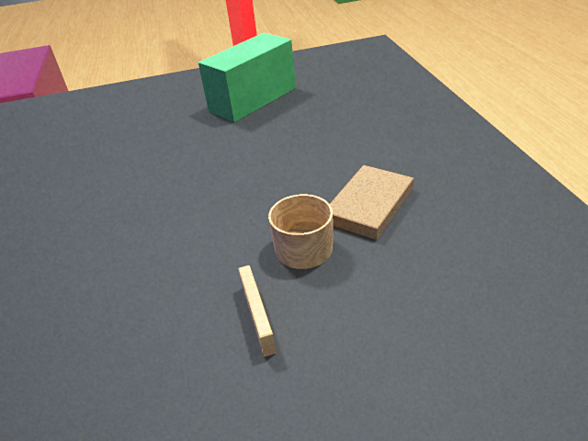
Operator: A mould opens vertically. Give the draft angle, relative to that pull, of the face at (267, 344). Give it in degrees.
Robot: approx. 0 degrees
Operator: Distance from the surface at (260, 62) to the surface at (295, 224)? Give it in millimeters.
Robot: approx. 254 millimeters
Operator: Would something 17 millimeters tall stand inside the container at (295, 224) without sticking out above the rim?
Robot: yes
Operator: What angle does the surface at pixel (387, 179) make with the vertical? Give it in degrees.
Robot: approx. 90 degrees
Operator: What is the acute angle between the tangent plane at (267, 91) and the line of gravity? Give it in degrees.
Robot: approx. 0 degrees
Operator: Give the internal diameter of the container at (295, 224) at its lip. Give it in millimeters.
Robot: approx. 48 millimeters
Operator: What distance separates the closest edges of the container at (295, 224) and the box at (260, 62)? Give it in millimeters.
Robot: approx. 217 millimeters
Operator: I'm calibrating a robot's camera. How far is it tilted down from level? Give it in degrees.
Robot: approx. 40 degrees
